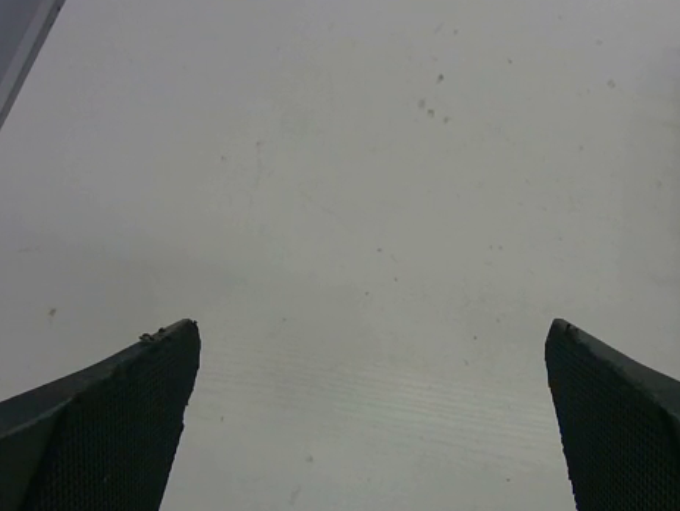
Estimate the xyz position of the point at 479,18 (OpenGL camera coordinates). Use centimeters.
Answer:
(12.8, 21.7, -51.5)

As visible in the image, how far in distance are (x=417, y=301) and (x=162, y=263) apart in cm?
18.0

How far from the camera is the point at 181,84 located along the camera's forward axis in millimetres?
460

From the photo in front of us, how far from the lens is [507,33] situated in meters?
0.51

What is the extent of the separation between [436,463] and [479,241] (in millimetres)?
167

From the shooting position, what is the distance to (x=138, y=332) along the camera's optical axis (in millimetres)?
389

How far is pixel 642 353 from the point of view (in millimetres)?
411

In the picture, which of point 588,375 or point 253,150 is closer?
point 588,375

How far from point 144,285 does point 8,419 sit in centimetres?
31.9

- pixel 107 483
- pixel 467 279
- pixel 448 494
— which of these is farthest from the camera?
pixel 467 279

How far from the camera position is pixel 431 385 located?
1.283ft

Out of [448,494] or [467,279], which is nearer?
[448,494]

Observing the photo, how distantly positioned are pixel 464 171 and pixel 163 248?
9.26 inches

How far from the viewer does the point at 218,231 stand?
41.9cm

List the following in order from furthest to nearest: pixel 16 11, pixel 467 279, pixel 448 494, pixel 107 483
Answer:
pixel 16 11 → pixel 467 279 → pixel 448 494 → pixel 107 483

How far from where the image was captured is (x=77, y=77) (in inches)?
17.91

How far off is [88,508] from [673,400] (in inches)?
3.95

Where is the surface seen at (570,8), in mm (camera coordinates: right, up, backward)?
(221, 238, -531)

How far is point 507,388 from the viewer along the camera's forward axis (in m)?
0.39

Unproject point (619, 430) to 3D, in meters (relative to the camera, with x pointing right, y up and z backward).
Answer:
(0.048, -0.031, -0.094)

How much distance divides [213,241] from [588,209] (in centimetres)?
29.6

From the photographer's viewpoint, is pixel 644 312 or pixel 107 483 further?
pixel 644 312

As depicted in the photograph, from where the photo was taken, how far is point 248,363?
1.270 ft
